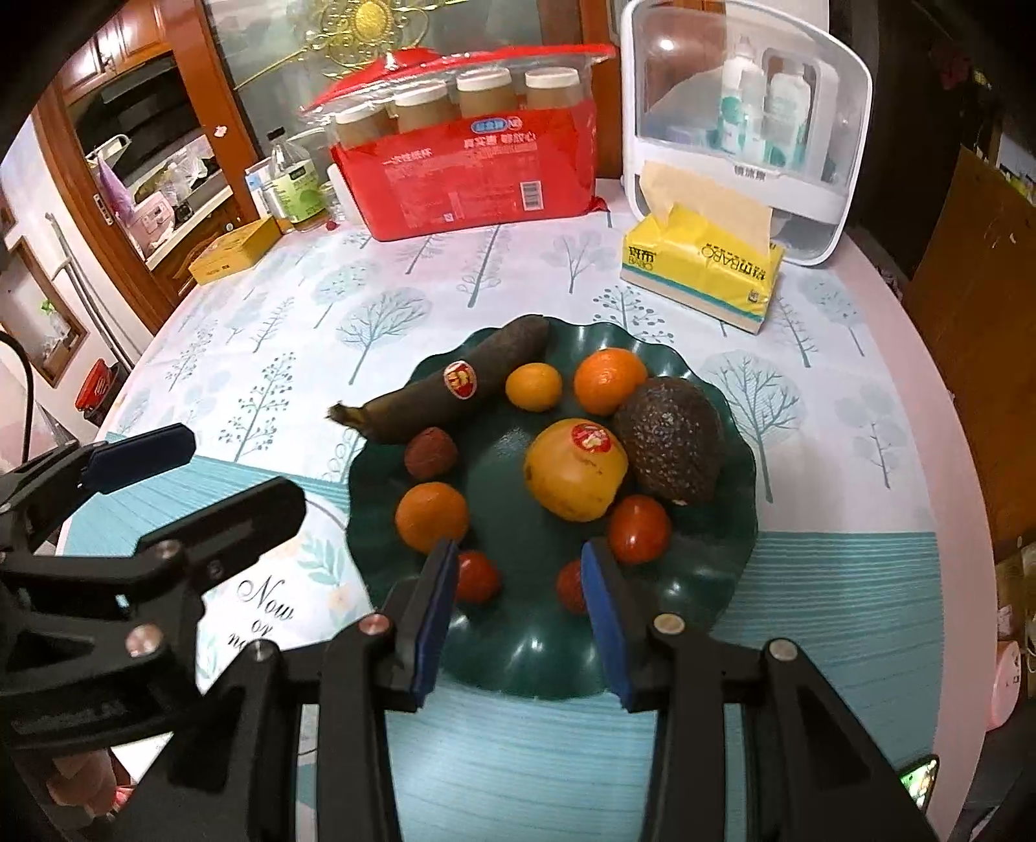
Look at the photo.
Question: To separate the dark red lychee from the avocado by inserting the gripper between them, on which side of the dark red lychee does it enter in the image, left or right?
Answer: Right.

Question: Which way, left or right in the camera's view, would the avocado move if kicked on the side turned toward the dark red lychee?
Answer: Right.

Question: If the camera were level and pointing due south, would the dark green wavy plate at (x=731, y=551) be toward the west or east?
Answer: West.

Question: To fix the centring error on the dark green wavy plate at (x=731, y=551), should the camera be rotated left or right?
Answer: Right.

